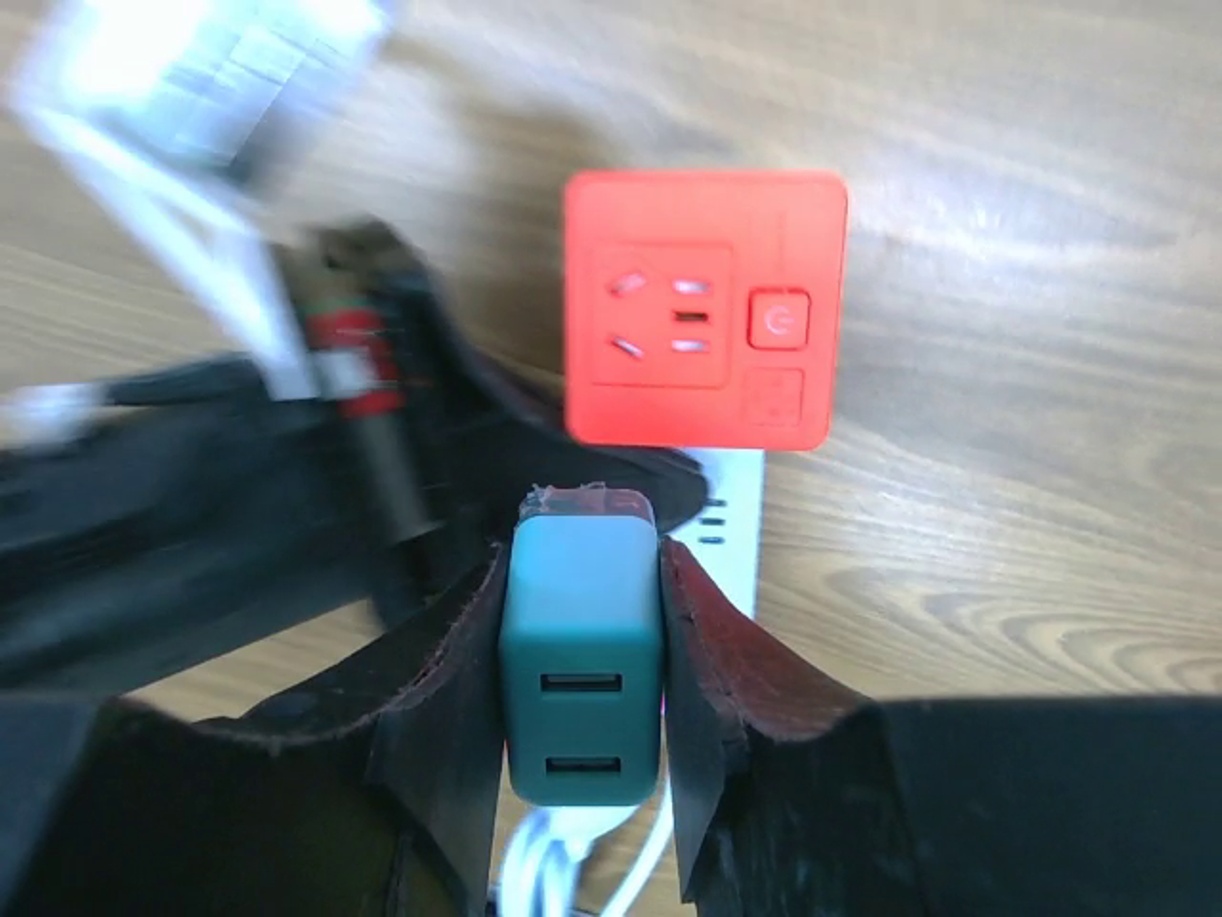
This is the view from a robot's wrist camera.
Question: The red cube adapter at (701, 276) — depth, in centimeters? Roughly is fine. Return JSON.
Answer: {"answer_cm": 16}

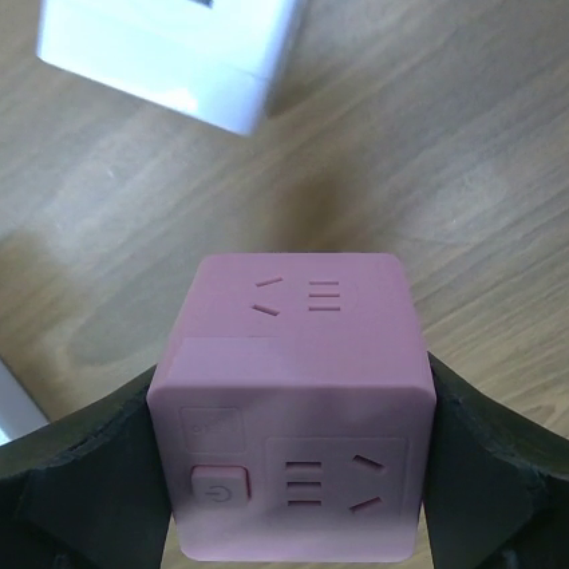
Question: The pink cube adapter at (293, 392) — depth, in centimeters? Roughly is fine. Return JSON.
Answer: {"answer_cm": 10}

